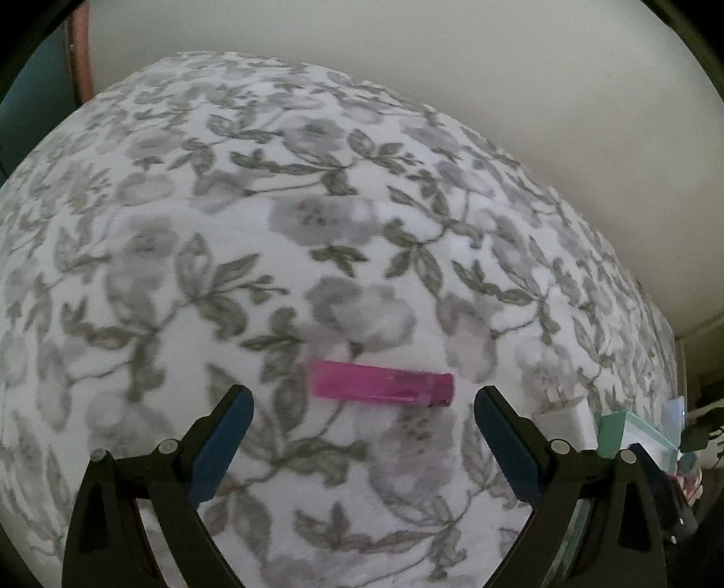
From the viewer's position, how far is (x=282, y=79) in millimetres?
288

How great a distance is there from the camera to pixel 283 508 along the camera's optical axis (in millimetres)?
109

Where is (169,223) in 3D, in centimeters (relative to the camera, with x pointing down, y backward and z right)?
(-5.3, -16.1, -13.7)

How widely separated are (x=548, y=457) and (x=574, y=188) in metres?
0.449

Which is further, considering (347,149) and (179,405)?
(347,149)

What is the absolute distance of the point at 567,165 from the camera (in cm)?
31.0

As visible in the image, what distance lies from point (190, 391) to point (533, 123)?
48.6 centimetres

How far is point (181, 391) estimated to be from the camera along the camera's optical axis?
0.122 m

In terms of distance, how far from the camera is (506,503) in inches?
5.16

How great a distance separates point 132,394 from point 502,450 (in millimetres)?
183

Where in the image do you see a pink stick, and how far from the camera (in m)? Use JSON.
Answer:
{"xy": [384, 388], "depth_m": 0.142}

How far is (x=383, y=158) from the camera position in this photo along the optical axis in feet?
0.787

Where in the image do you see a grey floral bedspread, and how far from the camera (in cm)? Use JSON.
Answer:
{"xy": [318, 234], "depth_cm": 18.3}

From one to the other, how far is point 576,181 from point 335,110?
0.370m

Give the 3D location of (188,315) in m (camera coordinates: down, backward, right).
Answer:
(0.011, -0.140, -0.101)

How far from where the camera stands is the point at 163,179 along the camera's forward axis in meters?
0.178

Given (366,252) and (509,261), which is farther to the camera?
(509,261)

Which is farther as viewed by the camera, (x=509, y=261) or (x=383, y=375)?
(x=509, y=261)

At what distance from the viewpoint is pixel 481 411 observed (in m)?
0.099
